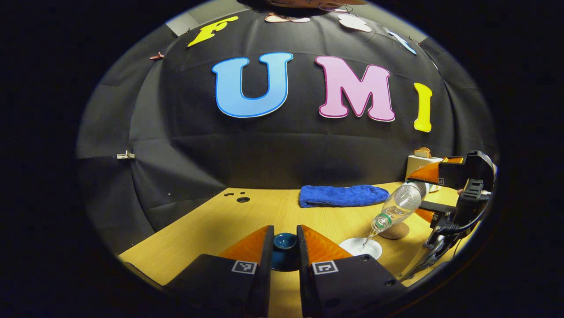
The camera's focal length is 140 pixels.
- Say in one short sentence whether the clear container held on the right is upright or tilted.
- The clear container is tilted.
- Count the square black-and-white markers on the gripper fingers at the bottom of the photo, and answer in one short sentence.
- There are two square markers on the gripper fingers.
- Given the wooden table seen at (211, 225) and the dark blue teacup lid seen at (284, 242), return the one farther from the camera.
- The wooden table
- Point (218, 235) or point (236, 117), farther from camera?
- Point (236, 117)
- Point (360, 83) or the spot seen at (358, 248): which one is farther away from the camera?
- Point (360, 83)
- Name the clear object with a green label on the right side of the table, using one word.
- Bottle
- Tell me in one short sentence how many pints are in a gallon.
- There are eight pints in a gallon.
